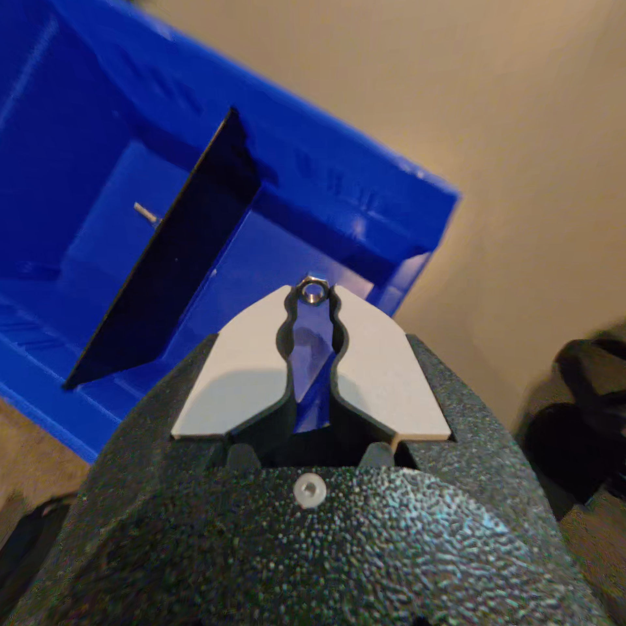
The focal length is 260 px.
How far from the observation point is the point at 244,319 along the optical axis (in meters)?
0.101

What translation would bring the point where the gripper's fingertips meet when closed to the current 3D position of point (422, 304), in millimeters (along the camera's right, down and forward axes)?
(94, 4, 82)

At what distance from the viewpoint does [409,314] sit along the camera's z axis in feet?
0.740

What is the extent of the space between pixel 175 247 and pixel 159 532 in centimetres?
17.0

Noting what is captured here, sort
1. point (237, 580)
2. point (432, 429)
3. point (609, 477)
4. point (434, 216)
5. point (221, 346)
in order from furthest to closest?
1. point (609, 477)
2. point (434, 216)
3. point (221, 346)
4. point (432, 429)
5. point (237, 580)

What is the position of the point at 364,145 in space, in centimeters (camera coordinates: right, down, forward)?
(2.5, -8.2, 12.8)

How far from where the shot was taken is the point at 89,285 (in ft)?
0.807

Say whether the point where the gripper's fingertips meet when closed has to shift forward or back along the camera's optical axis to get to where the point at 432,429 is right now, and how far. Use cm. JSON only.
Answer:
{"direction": "back", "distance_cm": 7.9}

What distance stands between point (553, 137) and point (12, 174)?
41.8cm

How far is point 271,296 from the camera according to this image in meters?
0.115

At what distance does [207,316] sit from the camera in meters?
0.238

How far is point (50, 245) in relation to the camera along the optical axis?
0.231 metres

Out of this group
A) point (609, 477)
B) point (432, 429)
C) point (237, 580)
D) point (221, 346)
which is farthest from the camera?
point (609, 477)

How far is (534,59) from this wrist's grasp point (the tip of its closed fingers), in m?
0.282

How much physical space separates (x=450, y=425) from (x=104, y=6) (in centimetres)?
25.4

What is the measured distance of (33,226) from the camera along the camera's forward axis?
0.701 feet

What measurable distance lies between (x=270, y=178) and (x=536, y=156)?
22.0cm

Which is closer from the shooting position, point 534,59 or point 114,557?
point 114,557

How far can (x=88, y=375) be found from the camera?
0.170 metres

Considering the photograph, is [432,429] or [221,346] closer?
[432,429]

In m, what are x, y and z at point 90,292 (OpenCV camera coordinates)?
(-0.208, -0.019, 0.246)

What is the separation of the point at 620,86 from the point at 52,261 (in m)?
0.505

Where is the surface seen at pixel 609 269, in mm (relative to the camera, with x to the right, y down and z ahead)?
(239, -35, 212)

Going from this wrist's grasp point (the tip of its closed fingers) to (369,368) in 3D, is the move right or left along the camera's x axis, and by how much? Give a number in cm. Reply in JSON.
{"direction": "right", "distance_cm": 1.8}

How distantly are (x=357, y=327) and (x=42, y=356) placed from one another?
21.2 centimetres

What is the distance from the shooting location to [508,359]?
218mm

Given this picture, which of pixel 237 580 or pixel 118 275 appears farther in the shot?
pixel 118 275
